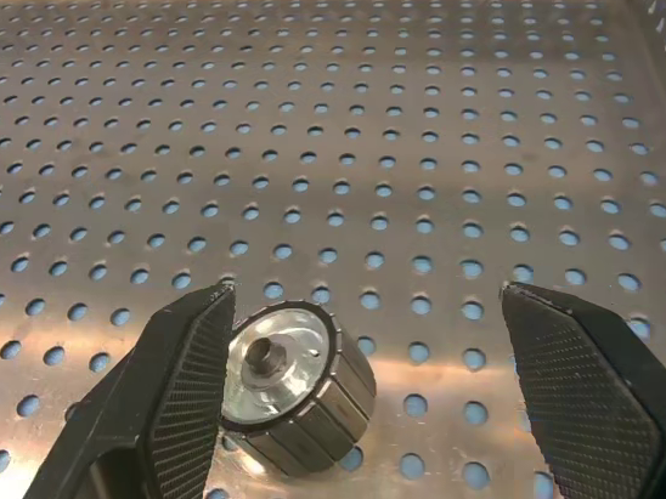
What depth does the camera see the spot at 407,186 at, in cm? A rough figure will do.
20 cm
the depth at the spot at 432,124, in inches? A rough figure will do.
9 in
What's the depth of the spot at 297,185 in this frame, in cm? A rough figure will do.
20 cm
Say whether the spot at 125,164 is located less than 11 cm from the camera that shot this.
Nope
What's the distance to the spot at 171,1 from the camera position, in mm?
293 mm
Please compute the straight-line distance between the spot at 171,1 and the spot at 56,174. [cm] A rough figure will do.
15 cm
